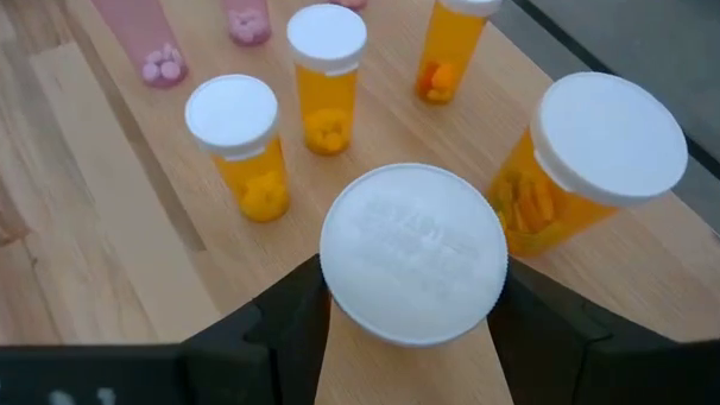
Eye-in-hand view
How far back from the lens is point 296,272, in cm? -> The camera is 9.0 centimeters from point 296,272.
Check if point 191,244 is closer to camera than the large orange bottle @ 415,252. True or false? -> False
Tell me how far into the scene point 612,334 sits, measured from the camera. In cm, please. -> About 6.1 centimeters from the camera.
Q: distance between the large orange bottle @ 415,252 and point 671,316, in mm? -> approx 141 millimeters
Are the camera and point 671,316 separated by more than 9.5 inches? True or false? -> False
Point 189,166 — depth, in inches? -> About 6.7 inches.
